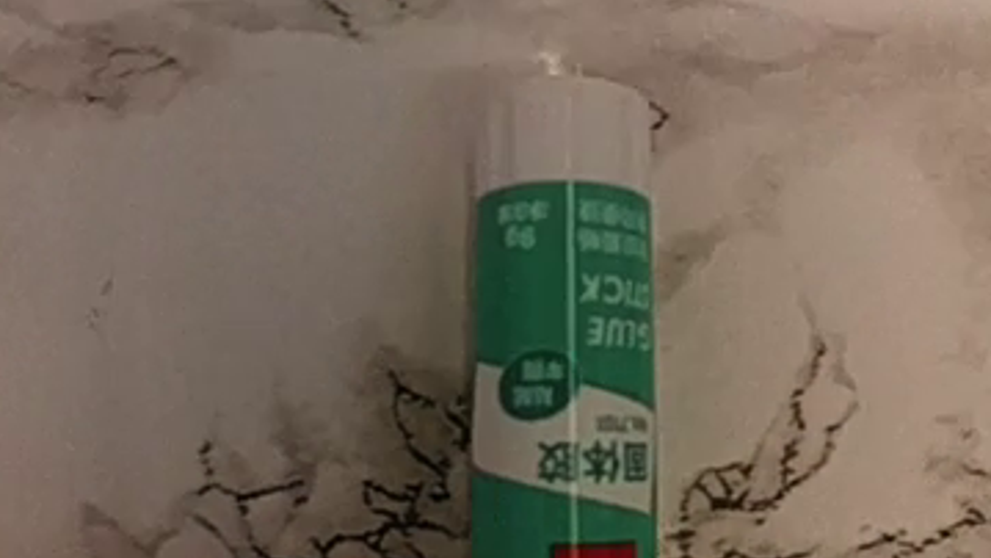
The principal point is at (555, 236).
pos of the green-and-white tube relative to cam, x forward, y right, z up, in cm (8.7, 0.1, -2.0)
